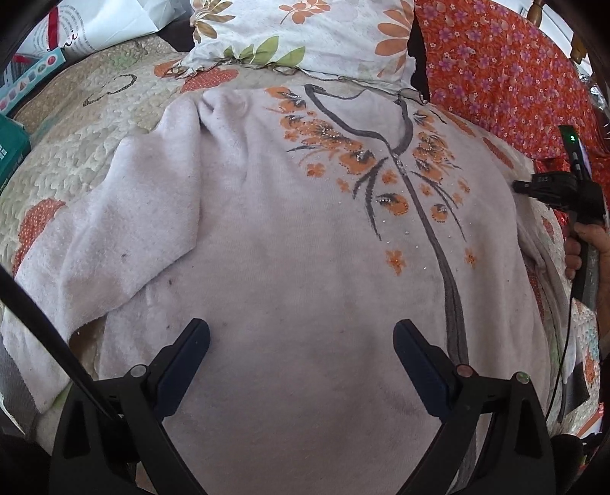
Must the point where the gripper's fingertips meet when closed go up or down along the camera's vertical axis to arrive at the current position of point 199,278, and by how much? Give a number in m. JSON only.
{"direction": "up", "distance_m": 0.021}

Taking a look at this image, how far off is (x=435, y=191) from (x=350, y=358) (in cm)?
18.1

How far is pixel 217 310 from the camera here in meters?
0.123

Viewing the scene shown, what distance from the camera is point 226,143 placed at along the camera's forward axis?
0.193m

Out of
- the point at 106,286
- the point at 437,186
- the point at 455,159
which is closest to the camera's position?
the point at 106,286

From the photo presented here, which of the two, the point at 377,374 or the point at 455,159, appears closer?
the point at 377,374

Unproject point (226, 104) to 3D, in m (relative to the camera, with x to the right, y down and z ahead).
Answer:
(-0.085, -0.171, 0.216)

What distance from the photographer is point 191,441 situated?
3.25 inches

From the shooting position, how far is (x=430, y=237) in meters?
0.173

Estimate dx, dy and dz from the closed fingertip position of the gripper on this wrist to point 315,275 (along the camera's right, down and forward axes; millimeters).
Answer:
(8, -22, 13)

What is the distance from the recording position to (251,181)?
0.581 ft

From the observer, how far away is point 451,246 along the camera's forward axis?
0.564 feet

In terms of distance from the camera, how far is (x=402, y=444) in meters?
0.096

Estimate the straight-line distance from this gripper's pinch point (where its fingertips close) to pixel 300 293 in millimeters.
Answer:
13

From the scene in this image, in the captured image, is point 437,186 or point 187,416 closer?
point 187,416

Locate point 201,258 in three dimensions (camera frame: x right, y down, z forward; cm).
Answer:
(-6.3, 0.2, 13.7)

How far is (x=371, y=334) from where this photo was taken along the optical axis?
13.0 cm

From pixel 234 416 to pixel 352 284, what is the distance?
0.103m

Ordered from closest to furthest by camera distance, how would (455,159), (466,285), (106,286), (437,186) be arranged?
(106,286)
(466,285)
(437,186)
(455,159)

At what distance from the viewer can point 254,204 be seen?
166 millimetres

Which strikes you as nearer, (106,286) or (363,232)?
(106,286)

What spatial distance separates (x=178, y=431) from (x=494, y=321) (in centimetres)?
23.7

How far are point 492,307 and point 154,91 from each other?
0.475 meters

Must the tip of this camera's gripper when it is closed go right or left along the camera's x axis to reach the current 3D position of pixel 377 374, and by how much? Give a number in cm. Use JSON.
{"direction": "right", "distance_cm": 4.4}

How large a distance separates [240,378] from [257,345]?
0.021 m

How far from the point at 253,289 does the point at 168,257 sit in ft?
0.196

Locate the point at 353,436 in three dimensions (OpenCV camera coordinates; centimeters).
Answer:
(2.8, 10.0, 9.9)
